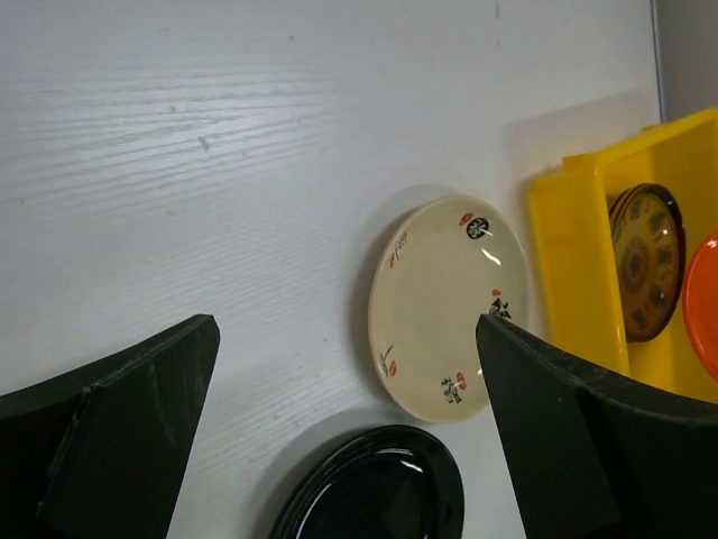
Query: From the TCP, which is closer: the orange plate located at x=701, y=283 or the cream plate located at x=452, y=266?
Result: the cream plate
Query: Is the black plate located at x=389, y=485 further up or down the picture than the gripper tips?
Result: down
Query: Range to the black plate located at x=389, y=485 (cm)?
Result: about 27.3 centimetres
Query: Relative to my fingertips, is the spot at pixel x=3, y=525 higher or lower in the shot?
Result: lower
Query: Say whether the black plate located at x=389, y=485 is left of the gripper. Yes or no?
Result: no
